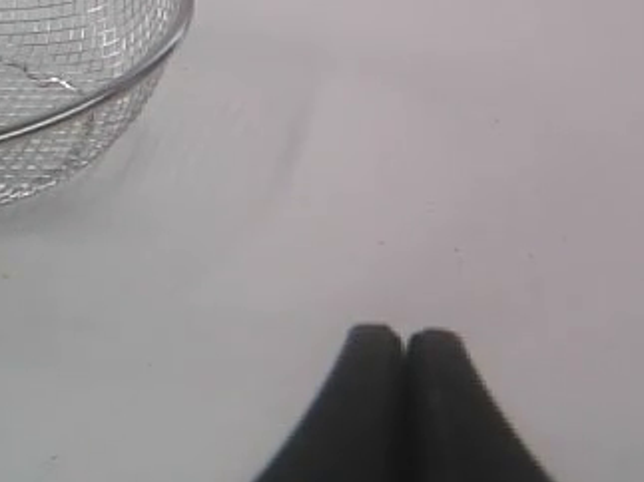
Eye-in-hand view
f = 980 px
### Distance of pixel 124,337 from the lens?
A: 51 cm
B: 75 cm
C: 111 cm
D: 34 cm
D

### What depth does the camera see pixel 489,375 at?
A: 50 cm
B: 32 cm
B

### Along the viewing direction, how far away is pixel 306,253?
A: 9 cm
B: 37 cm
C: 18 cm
B

